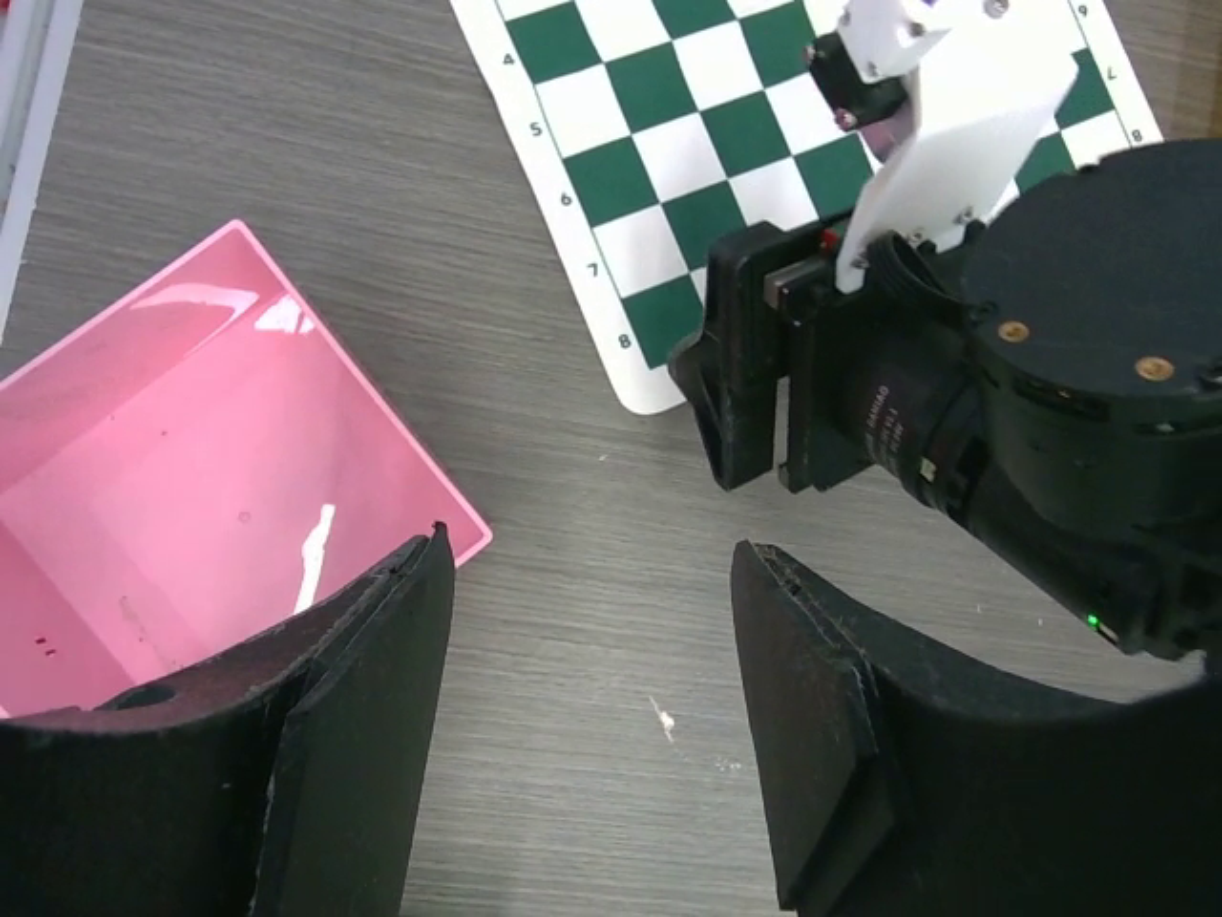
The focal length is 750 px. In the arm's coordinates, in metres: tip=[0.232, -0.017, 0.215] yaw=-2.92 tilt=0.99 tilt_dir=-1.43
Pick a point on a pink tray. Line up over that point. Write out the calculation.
Pink tray: at (170, 495)
Spot straight below the gripper: (546, 548)
Error right in the image ≈ -0.164 m
Error up in the image ≈ 0.023 m
Image right, in the arm's axes = (cos(yaw), sin(yaw)) = (cos(-2.92), sin(-2.92)) = (-0.976, -0.220)
Image up, in the arm's axes = (-sin(yaw), cos(yaw)) = (0.220, -0.976)
Move = error right × image right + error up × image up = -0.164 × (-0.976, -0.220) + 0.023 × (0.220, -0.976) = (0.165, 0.014) m
Target = tip + move = (0.232, -0.017) + (0.165, 0.014) = (0.397, -0.003) m
Distance to move = √(0.165² + 0.014²) = 0.166 m
Lined up to begin with (within 0.02 m)? 0.166 ≥ 0.02, so no
